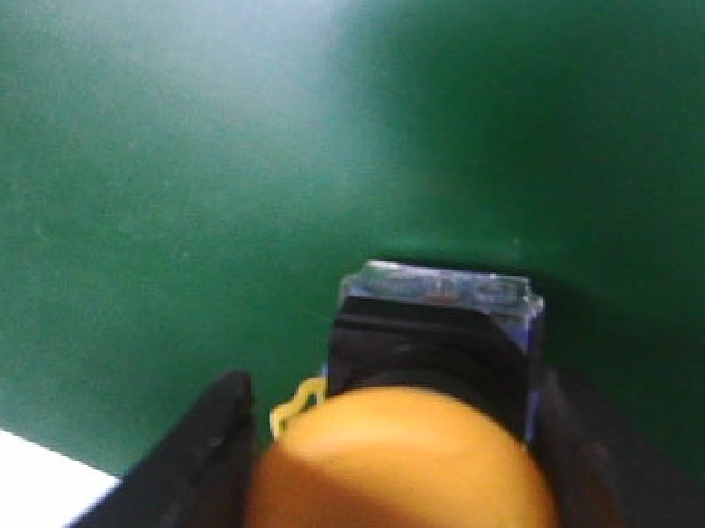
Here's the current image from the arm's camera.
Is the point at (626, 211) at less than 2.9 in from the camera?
Nope
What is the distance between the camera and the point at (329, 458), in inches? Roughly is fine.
Approx. 4 in
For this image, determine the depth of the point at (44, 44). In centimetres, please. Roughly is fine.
Approx. 18 cm
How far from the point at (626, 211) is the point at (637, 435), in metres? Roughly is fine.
Approx. 0.09 m
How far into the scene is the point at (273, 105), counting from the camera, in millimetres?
Approx. 179 mm
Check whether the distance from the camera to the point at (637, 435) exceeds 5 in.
Nope
